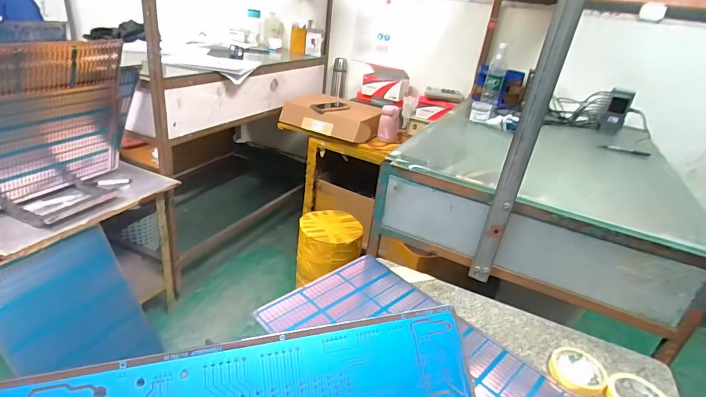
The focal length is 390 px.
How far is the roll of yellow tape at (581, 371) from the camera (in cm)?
72.0
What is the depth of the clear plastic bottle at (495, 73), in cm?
145.6
